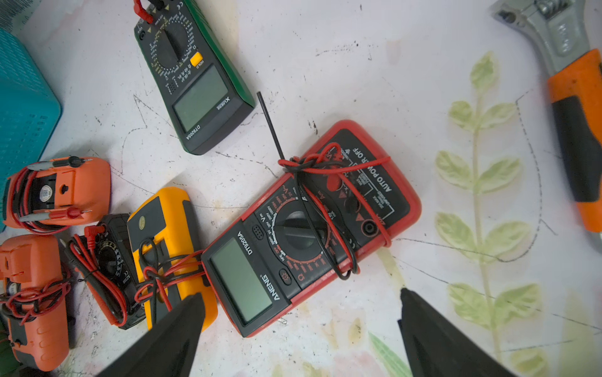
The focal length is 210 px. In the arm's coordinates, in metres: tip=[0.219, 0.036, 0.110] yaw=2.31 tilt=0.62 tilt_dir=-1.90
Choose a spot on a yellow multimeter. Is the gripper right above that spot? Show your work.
Yellow multimeter: at (161, 225)
Where the gripper would land: (328, 264)
Error right in the picture: about -0.167 m
Error up in the picture: about 0.020 m
Picture right, in the arm's axes = (cos(yaw), sin(yaw)) = (cos(2.31), sin(2.31)) = (-0.674, 0.739)
Picture up, in the arm's axes = (-sin(yaw), cos(yaw)) = (-0.739, -0.674)
Move = error right * picture right + error up * picture up = -0.167 * (-0.674, 0.739) + 0.020 * (-0.739, -0.674) = (0.098, -0.137) m
Goal = tip + move = (0.219, 0.036) + (0.098, -0.137) = (0.317, -0.101) m
Distance to move = sqrt(0.098^2 + (-0.137)^2) = 0.168 m
Lined up (within 0.02 m)? 0.168 >= 0.02, so no
